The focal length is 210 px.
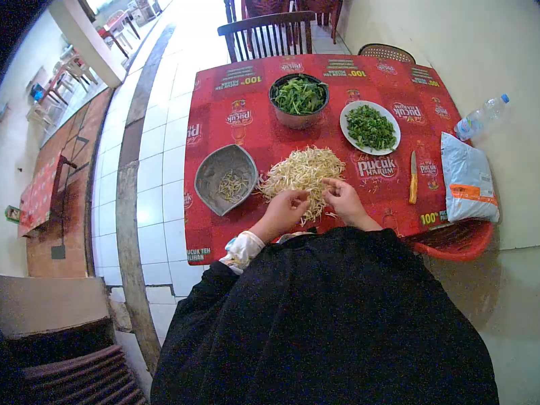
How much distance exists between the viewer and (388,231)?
1.829 feet

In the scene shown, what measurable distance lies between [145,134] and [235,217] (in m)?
1.528

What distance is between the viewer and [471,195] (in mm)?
459

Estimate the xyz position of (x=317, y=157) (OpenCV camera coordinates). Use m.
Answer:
(0.139, -0.134, 0.592)

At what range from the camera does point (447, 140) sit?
0.524 meters

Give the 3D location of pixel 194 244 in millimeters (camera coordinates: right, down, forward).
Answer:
(-237, 126, 605)

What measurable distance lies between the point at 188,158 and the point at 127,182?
1.265 meters

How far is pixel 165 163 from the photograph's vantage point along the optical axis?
4.941 ft

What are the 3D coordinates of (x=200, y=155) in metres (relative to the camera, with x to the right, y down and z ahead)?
(-0.238, -0.160, 0.668)

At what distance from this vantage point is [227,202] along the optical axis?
609 mm

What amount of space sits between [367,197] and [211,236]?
49.1 cm

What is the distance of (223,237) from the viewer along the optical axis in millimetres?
605

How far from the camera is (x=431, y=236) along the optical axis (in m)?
0.525

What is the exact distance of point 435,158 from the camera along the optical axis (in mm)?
589

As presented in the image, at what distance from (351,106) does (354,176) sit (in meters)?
0.261

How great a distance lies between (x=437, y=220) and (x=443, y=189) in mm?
127

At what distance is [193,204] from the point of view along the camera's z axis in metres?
0.635

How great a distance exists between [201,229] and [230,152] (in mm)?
256
